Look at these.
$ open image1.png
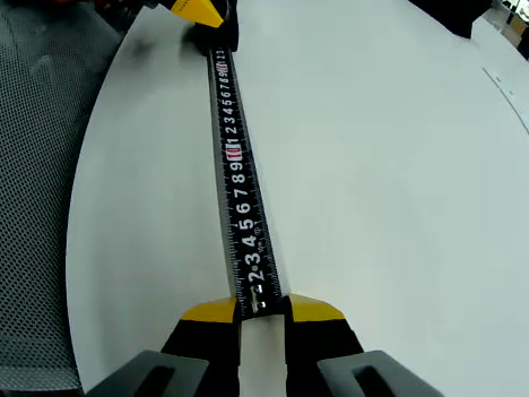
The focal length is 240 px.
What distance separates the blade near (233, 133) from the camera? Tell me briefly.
Close to 0.163 m.
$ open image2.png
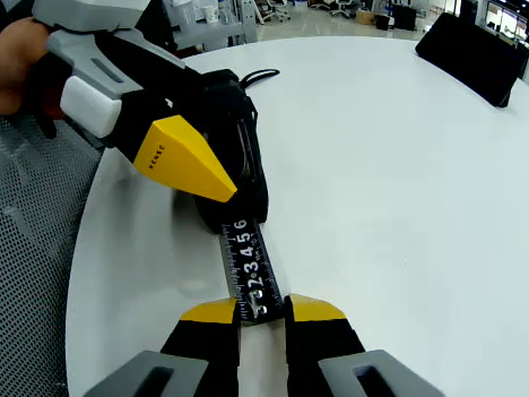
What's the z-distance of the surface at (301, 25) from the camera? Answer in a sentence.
Its depth is about 2.946 m.
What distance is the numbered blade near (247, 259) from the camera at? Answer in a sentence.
It's about 0.127 m away.
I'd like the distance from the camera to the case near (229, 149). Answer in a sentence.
Its depth is about 0.126 m.
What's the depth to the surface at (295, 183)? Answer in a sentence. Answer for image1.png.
It's about 0.158 m away.
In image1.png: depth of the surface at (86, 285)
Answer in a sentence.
I'd estimate 0.129 m.
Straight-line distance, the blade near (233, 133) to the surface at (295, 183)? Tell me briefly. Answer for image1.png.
0.055 m or so.
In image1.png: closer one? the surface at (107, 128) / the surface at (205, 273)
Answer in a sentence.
Pretty sure it's the surface at (205, 273).
